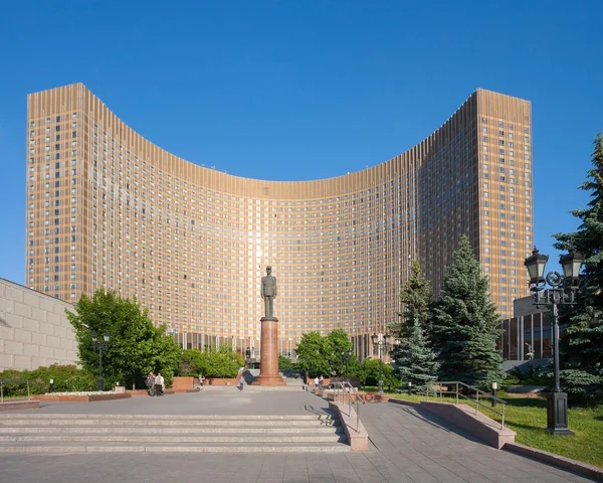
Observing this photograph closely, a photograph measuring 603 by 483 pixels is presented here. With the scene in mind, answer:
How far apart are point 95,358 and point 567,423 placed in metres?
35.2

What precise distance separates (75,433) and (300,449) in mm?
6337

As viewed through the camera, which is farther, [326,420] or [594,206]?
[594,206]

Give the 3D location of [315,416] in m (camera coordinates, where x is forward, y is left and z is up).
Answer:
(18.91, -0.42, -5.34)

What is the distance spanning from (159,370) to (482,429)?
36925 mm

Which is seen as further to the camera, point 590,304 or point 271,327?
point 271,327

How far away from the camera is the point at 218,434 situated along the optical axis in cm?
1702

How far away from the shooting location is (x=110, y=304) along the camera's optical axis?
45.2 meters

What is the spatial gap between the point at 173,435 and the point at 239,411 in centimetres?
458

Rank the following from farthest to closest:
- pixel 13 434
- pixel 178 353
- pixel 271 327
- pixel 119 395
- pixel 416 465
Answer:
pixel 178 353, pixel 271 327, pixel 119 395, pixel 13 434, pixel 416 465

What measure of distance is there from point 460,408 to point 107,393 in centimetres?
1989

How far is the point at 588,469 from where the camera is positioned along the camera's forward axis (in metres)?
12.1

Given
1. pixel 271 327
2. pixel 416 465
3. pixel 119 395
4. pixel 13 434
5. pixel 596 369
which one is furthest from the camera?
pixel 271 327

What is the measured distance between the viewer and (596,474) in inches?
464

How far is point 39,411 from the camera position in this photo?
813 inches

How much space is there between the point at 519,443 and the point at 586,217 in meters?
11.5

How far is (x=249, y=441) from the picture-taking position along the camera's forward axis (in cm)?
1638

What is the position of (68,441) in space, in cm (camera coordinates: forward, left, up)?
(1644, 620, -531)

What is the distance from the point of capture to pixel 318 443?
16141 mm

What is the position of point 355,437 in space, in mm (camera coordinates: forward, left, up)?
(15547, -1354, -4924)

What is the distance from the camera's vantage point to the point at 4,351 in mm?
43844

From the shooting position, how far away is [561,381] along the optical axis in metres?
22.0

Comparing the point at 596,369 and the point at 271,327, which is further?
the point at 271,327
